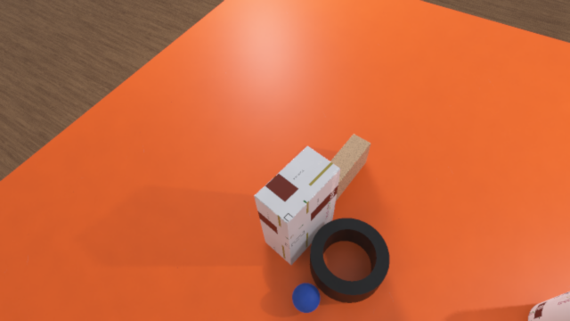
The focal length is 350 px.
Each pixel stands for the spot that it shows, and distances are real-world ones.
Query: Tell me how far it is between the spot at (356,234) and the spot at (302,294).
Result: 12.2 cm
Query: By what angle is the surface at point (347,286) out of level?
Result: 0°
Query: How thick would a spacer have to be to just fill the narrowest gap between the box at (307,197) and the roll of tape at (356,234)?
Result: 0.6 cm
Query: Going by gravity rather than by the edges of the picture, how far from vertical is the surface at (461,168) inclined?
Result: 90°
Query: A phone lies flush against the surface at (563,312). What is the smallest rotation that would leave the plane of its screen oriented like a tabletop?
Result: 90°
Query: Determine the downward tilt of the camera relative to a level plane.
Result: 56°
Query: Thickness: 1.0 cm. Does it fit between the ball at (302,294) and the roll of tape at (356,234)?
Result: No
